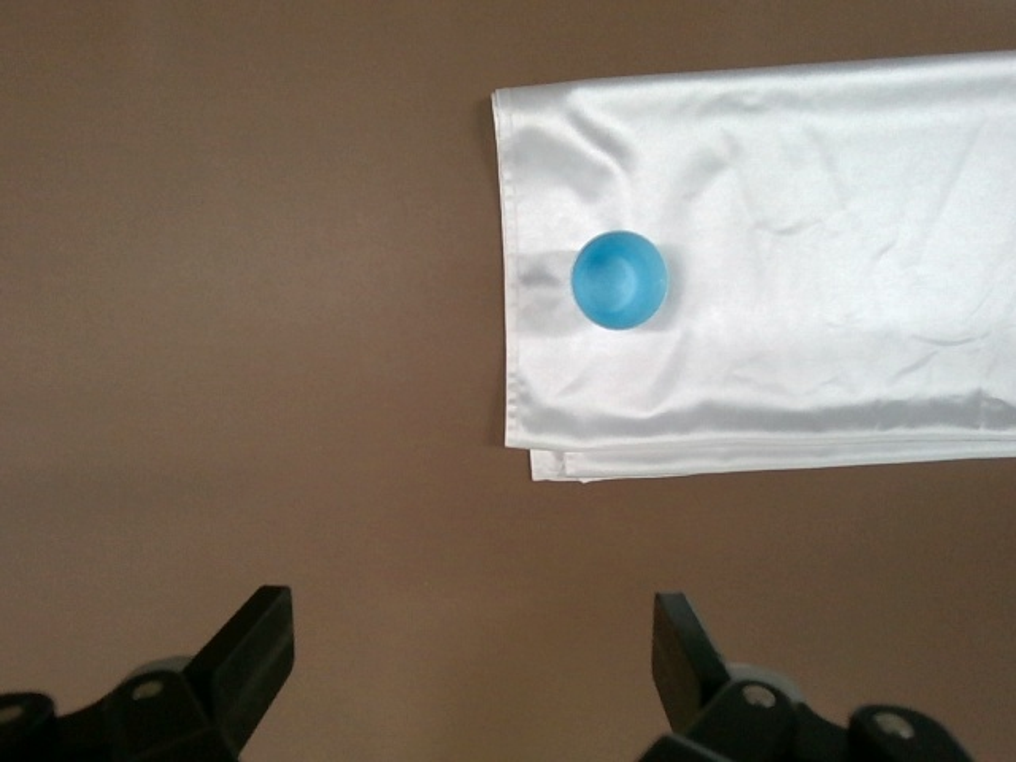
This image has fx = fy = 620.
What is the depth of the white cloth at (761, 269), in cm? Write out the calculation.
True span ~ 35.0 cm
Edge pixels: (750, 70), (772, 466)
Span in the image = sqrt((772 - 750)**2 + (466 - 70)**2) = 397 px
Distance = focal length * true span / span in the image = 620 * 35.0 / 397 = 54.7 cm
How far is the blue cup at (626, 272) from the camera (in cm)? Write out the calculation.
True span ~ 7.1 cm
Edge pixels: (585, 313), (653, 246)
Span in the image = sqrt((653 - 585)**2 + (313 - 246)**2) = 95 px
Distance = focal length * true span / span in the image = 620 * 7.1 / 95 = 46.3 cm
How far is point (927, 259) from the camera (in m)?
0.544
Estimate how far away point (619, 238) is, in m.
0.464
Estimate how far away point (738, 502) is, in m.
0.581
